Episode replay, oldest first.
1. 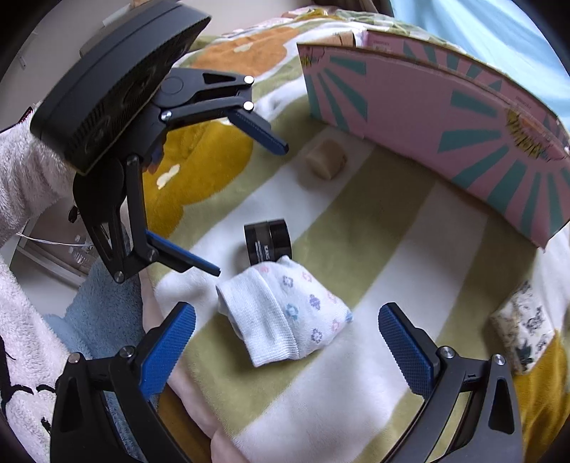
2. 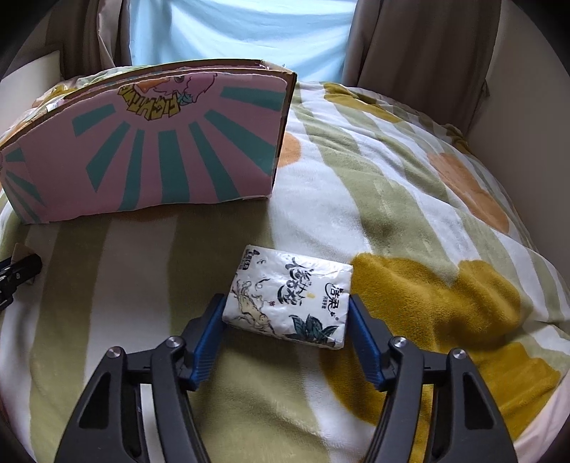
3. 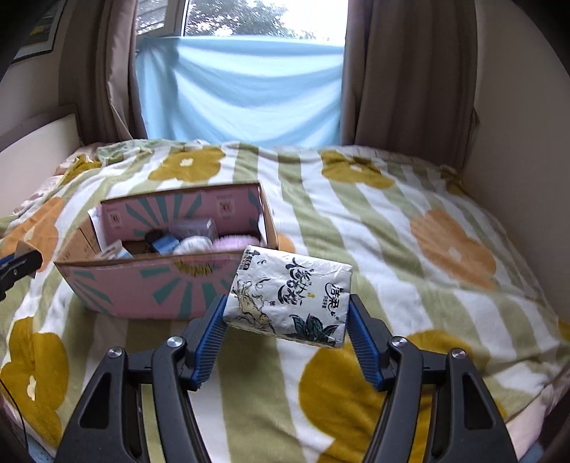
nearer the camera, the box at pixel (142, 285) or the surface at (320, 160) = box at pixel (142, 285)
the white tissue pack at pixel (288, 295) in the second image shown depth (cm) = 10.5
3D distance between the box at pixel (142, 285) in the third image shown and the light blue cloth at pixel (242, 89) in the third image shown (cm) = 104.2
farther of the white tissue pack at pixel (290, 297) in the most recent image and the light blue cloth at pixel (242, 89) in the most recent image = light blue cloth
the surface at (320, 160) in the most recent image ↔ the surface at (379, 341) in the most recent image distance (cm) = 70.3
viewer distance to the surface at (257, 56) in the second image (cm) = 73.1
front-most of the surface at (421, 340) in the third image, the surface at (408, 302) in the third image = surface at (421, 340) in the third image
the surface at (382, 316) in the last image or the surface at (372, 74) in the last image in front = surface at (382, 316) in the last image
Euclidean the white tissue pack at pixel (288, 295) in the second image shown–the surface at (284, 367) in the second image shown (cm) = 4.0
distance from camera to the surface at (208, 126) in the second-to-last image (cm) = 11.6
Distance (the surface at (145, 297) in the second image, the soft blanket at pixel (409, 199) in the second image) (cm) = 23.3
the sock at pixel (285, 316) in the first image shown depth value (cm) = 11.3
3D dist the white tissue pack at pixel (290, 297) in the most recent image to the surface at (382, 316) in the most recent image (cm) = 20.0
